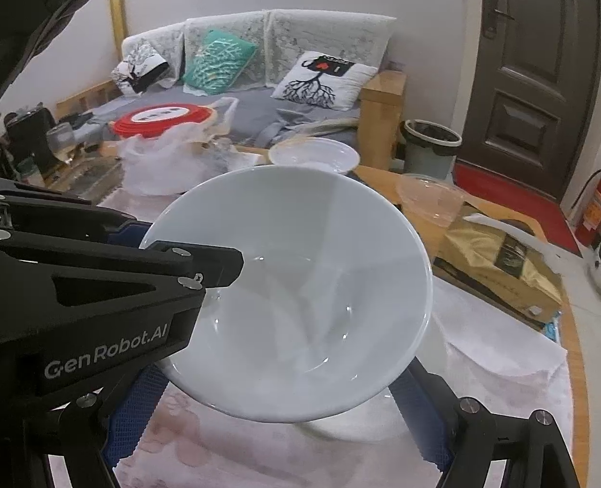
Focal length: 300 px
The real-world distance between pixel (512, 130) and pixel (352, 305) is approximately 1.978 meters.
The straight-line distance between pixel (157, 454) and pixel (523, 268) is 0.371 meters.
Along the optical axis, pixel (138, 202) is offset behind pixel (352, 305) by 0.272 meters.
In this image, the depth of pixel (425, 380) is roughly 0.081 meters.
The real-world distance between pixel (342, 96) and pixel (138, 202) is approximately 1.033 meters.
